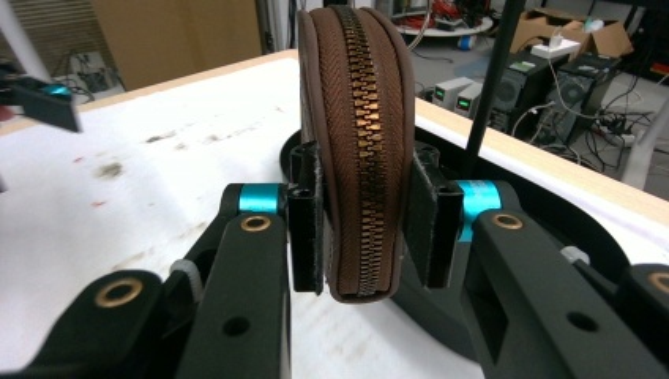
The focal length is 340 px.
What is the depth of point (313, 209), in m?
0.08
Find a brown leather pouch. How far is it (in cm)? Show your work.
Pixel: (355, 73)
Edge pixels: (321, 155), (411, 152)
Size in the image = sqrt((411 - 321)^2 + (155 - 152)^2) = 90 px
Actual size ≈ 2.6 cm
Distance = focal length * actual size / size in the image = 340 * 2.6 / 90 = 9.8 cm
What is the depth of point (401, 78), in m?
0.10
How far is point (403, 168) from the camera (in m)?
0.10
